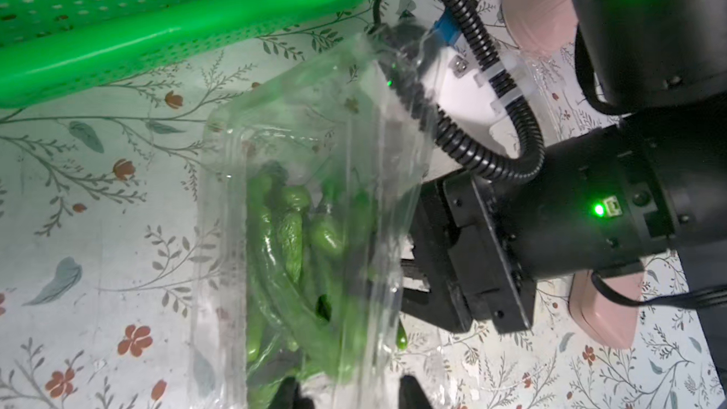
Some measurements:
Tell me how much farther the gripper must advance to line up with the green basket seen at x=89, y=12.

187 millimeters

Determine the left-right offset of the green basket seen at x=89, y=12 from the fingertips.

Left 159 millimeters

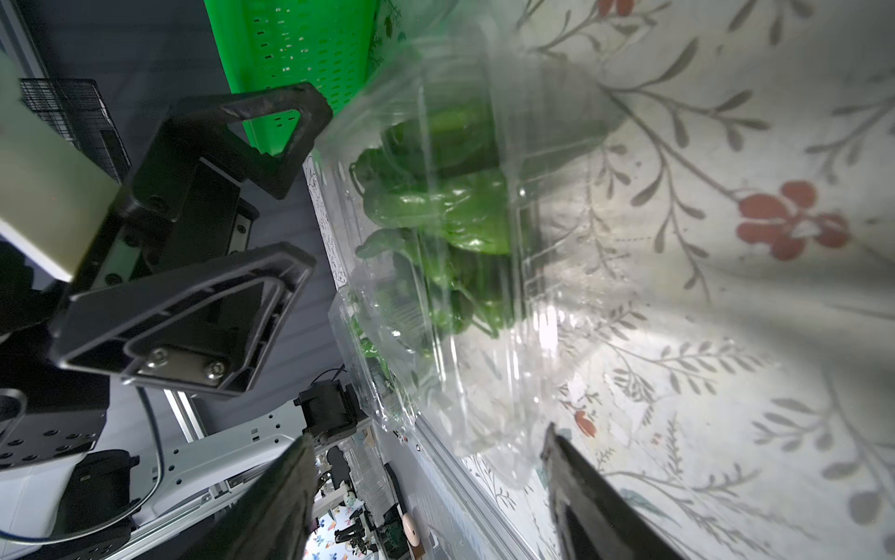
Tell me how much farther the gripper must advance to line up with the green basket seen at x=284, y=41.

175 millimeters

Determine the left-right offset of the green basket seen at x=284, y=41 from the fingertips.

Left 96 millimeters

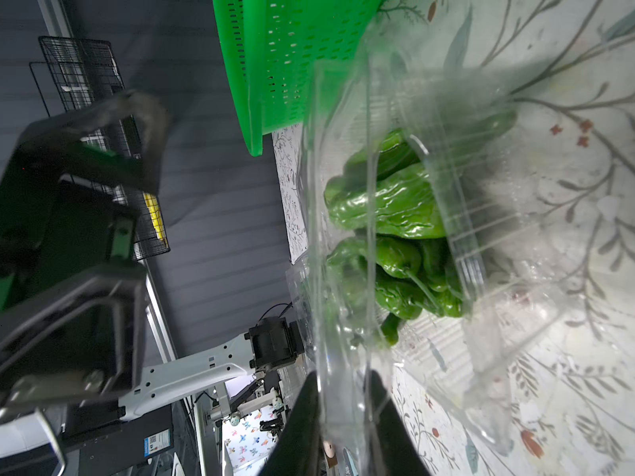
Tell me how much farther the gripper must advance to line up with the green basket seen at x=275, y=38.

137 millimeters

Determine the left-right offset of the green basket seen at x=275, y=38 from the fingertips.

Left 46 millimeters

